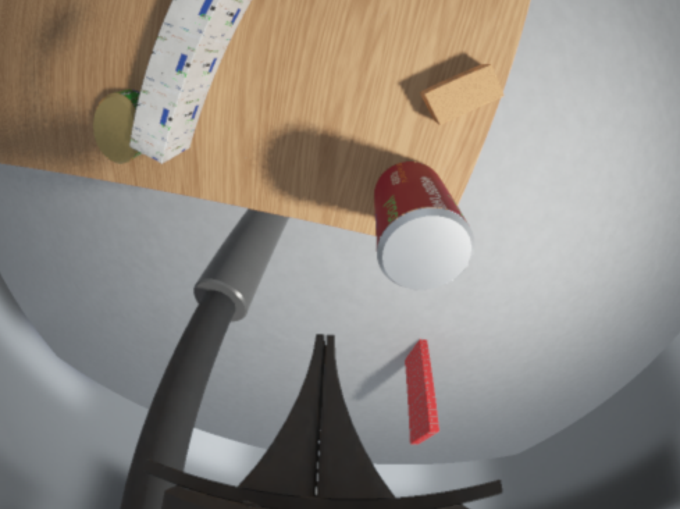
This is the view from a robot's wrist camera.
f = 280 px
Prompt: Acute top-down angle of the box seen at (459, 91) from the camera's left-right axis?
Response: approx. 33 deg

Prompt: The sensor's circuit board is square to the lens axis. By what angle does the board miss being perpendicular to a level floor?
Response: approx. 53 deg

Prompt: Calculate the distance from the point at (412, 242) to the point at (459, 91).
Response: approx. 0.141m

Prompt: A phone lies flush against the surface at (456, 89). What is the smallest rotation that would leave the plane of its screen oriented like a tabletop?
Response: approx. 1 deg

